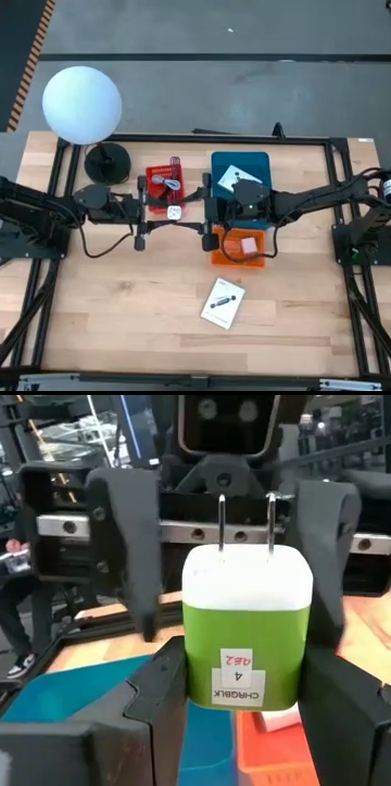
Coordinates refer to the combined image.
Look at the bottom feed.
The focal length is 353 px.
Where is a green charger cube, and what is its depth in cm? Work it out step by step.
Location: (245, 640)
Edges: (247, 544), (247, 709)
Apparent span = 709 - 544 = 165 px
Physical span: about 4.5 cm
Depth = focal length * physical span / apparent span = 353 * 4.5 / 165 = 9.6 cm
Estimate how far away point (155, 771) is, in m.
0.065
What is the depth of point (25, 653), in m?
2.319
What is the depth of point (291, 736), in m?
0.349
